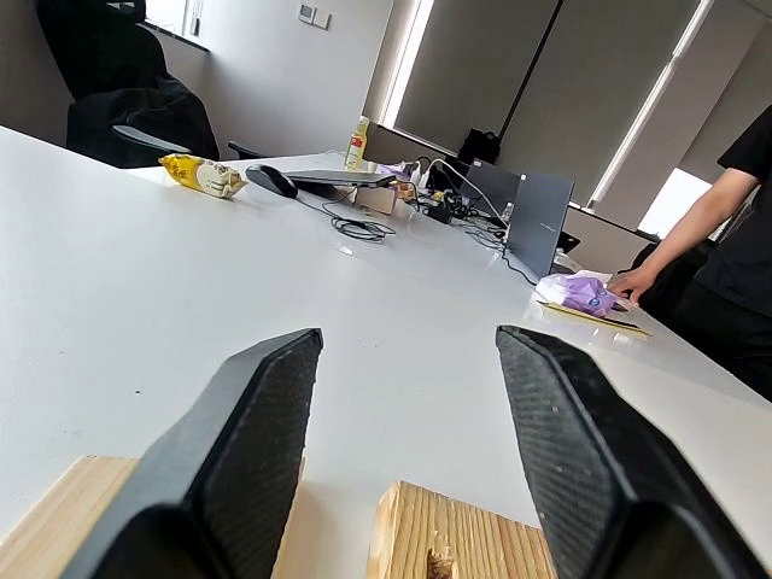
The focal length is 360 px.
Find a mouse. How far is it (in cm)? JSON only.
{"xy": [263, 175], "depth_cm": 69.5}
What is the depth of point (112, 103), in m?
1.119
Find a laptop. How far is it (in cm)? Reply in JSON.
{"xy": [537, 220], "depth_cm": 95.6}
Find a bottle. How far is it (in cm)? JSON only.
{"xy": [357, 144], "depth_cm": 142.9}
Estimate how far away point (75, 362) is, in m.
0.203
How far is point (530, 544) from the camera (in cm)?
17.9
